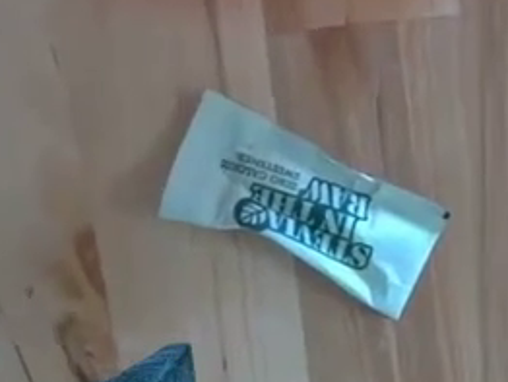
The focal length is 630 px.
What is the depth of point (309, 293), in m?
0.150
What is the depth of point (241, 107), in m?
0.139
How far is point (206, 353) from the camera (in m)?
0.151
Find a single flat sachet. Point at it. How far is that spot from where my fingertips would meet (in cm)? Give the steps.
Where the fingertips would meet: pixel (389, 369), depth ≈ 10.9 cm
Single flat sachet: pixel (301, 202), depth ≈ 14.3 cm
Forward = object depth - fingertip depth = 14.3 - 10.9 = 3.4 cm
Right of the fingertips ≈ -1.7 cm
Down from the fingertips ≈ -3.2 cm
Distance = sqrt(forward^2 + right^2 + down^2) = sqrt(3.4^2 + (-1.7)^2 + (-3.2)^2) = 5.0 cm
